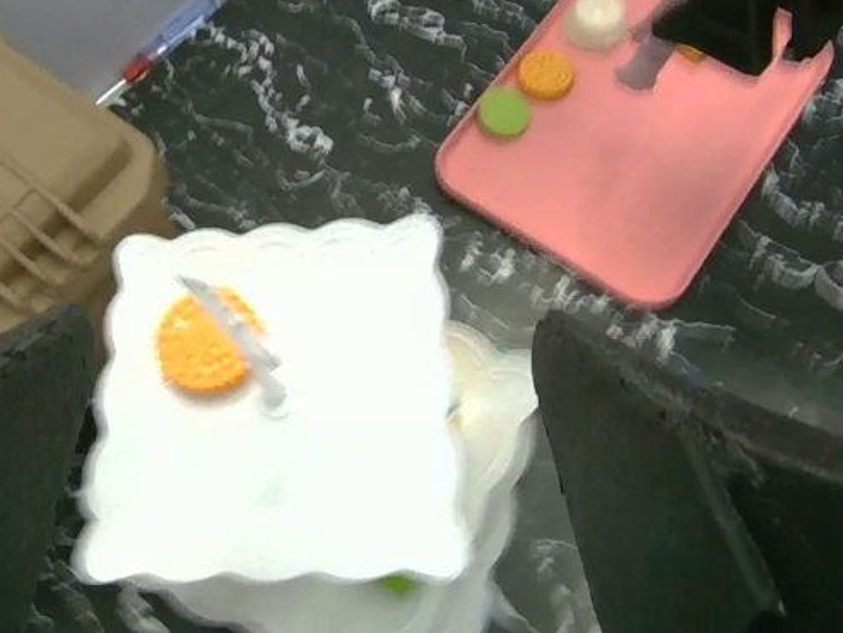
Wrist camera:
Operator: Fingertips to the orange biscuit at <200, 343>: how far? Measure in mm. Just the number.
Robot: 170
